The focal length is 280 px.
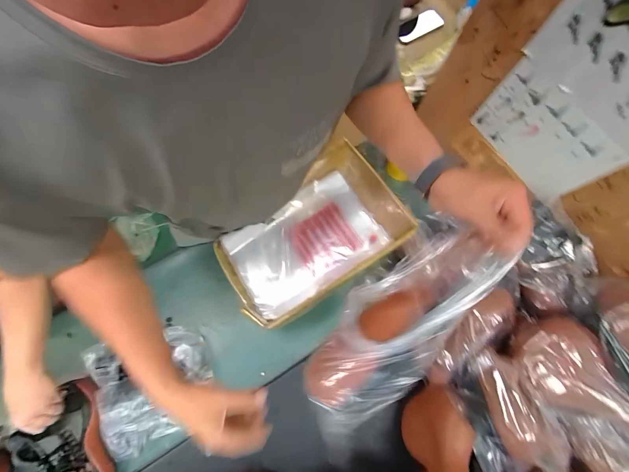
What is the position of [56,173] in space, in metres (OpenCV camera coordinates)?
(-0.205, -0.050, 0.220)

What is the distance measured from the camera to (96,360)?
679 millimetres

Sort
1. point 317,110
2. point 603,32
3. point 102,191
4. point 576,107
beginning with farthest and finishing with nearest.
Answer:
point 576,107 → point 603,32 → point 317,110 → point 102,191

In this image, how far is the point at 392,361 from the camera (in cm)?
35.8

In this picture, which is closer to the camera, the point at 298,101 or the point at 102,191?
the point at 102,191

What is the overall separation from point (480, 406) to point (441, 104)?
0.749 meters

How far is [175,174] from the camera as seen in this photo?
9.61 inches

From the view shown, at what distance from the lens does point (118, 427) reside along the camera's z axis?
23.23 inches

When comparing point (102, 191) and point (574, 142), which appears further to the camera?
point (574, 142)

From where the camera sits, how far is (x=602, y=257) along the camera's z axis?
64.0 centimetres

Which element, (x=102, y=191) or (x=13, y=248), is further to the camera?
(x=13, y=248)

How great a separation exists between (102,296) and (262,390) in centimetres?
26.7

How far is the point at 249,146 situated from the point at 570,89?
2.066 feet

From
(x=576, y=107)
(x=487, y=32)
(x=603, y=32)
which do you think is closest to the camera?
(x=603, y=32)

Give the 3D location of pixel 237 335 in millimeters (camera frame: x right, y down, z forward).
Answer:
(-214, 276, 769)

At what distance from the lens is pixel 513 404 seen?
47.1 centimetres

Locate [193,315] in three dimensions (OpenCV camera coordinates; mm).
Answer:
(-325, 214, 743)

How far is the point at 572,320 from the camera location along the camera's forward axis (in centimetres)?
59.4

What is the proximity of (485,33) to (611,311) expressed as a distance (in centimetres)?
63.5

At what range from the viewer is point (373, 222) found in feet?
2.559

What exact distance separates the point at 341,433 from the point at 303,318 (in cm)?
29.6

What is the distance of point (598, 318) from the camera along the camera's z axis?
0.548 meters

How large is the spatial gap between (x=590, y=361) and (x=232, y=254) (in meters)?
0.831
